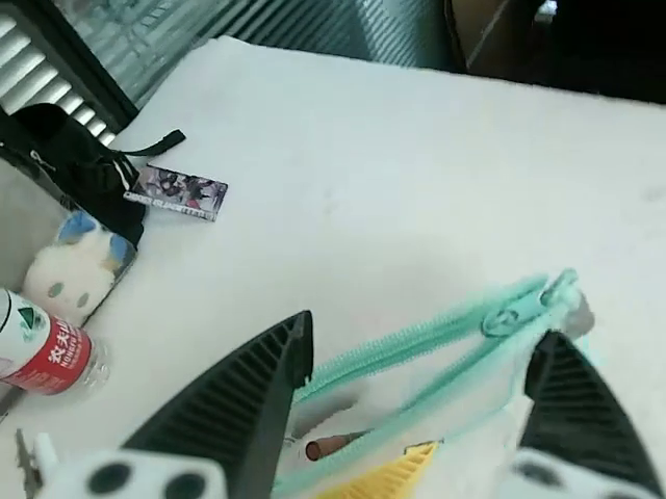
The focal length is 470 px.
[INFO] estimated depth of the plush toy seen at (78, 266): 460 millimetres
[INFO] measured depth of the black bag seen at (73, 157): 460 millimetres
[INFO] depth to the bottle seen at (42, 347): 394 millimetres
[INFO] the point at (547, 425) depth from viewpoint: 87 millimetres
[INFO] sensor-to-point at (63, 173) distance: 445 millimetres
